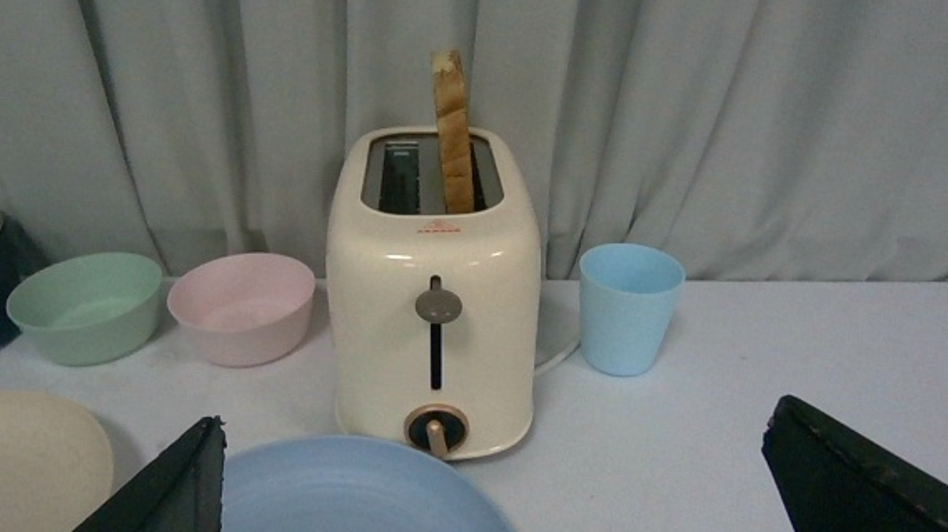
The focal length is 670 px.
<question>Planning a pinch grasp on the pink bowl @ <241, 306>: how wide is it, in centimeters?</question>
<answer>About 11.4 cm, judging by the image.</answer>
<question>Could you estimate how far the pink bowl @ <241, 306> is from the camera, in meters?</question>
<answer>I'd estimate 0.589 m.</answer>
